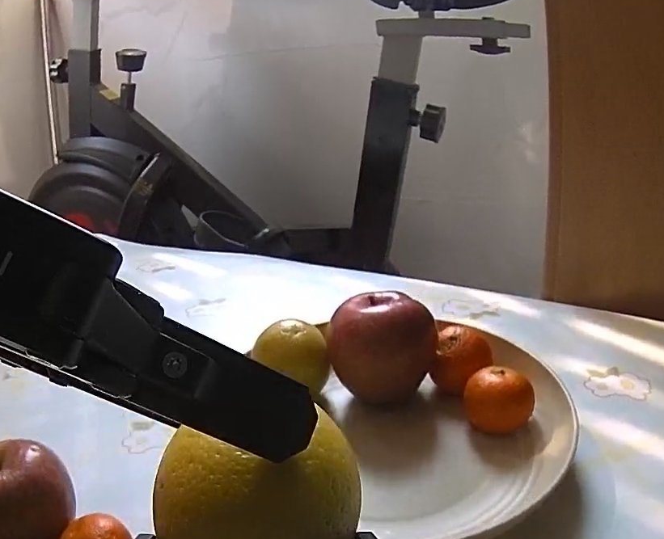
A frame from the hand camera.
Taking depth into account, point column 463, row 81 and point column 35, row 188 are 86.7 cm apart.
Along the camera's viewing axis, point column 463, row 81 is 104.8 cm out.
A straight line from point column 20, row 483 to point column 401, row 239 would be 102.6 cm long.
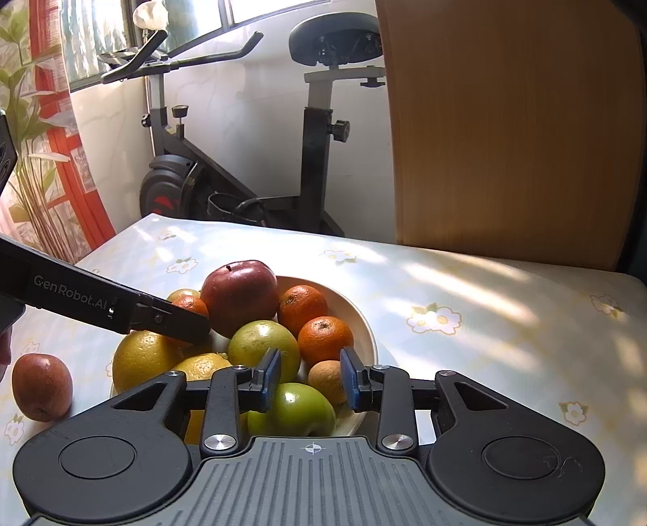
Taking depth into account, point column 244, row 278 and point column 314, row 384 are 8.8 cm apart.
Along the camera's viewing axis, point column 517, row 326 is 20.7 cm out.
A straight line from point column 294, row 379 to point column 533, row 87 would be 34.5 cm long.
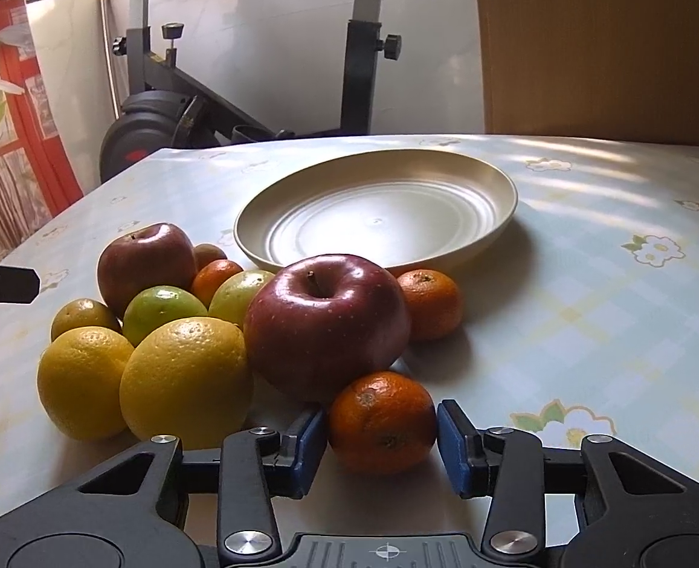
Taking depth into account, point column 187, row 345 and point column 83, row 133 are 138.5 cm apart.
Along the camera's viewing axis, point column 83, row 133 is 119.3 cm out.
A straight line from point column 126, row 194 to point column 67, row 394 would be 43.2 cm long.
